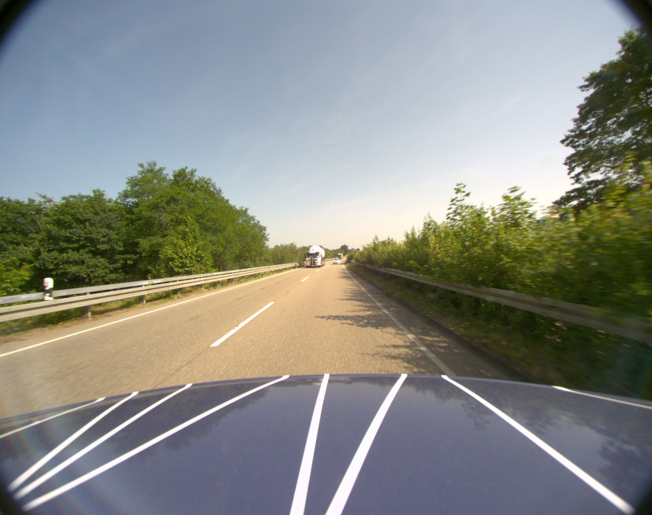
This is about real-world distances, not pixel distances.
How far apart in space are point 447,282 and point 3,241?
128 feet

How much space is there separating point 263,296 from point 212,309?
2.87 metres

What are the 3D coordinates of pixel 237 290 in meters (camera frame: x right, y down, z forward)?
(-5.15, 1.73, 13.07)

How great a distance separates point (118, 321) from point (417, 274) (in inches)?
362

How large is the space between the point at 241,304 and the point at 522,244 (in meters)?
8.59

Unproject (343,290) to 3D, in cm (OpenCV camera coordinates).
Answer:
(85, 157, 1198)

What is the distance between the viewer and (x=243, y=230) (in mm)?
36176

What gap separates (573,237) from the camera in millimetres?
2918

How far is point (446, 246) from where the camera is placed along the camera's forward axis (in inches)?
262

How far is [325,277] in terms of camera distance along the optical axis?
1953 cm

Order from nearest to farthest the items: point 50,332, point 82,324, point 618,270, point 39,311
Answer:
1. point 618,270
2. point 39,311
3. point 50,332
4. point 82,324

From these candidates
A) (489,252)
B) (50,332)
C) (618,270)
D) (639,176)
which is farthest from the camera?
(639,176)

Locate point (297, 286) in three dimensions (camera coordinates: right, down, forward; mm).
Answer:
(-1773, 1612, 13877)

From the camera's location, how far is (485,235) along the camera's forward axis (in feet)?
15.9

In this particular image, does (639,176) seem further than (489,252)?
Yes

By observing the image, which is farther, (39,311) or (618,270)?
(39,311)

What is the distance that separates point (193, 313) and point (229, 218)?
89.2 feet

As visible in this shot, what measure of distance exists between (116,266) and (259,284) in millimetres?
18407

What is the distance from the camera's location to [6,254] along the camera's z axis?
66.2 ft

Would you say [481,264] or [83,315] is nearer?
[481,264]

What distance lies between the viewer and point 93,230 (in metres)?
23.1

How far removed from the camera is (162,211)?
2318 cm

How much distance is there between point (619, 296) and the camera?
2.60 metres
